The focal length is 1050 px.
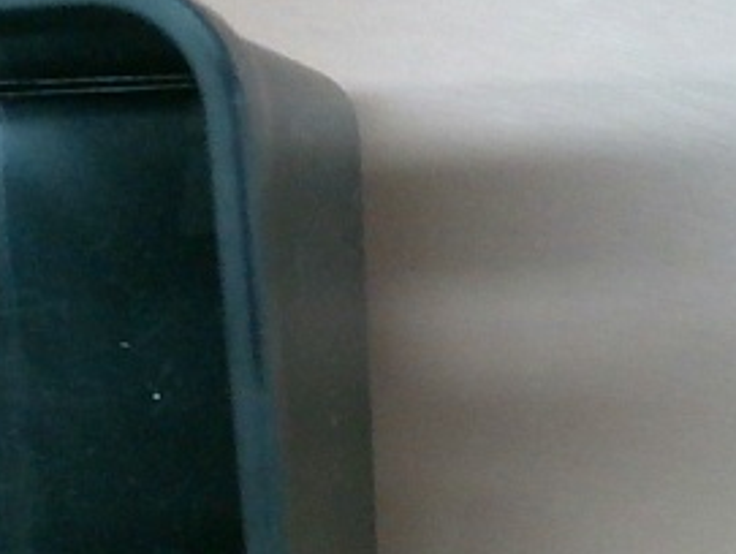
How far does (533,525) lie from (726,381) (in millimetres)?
56

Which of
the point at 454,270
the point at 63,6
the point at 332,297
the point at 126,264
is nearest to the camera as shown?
the point at 63,6

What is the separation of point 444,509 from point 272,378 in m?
0.143

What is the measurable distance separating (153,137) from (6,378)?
0.213 ft

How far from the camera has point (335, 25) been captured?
0.783ft

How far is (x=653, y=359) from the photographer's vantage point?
236 mm

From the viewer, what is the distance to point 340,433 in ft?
0.586

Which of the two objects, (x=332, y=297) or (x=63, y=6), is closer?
(x=63, y=6)

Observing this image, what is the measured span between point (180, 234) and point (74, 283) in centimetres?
2.7

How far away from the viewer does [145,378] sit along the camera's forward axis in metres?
0.226

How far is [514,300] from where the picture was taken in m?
0.240

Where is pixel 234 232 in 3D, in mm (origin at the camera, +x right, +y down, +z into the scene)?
(-14, -5, 113)

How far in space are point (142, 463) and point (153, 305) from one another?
0.036 meters

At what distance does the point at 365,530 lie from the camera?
20.7 cm

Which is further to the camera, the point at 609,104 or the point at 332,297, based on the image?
the point at 609,104

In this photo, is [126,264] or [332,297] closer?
[332,297]

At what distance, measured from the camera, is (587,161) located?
0.232 meters

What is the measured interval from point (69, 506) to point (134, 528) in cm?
1.5

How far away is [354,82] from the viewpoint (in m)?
0.240

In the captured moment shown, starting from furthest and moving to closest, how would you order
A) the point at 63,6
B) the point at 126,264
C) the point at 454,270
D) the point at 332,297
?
the point at 454,270
the point at 126,264
the point at 332,297
the point at 63,6

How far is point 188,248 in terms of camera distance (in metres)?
0.217

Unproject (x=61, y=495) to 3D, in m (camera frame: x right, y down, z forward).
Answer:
(-0.068, 0.048, 0.233)

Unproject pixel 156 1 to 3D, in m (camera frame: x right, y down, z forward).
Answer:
(-0.022, -0.028, 0.108)
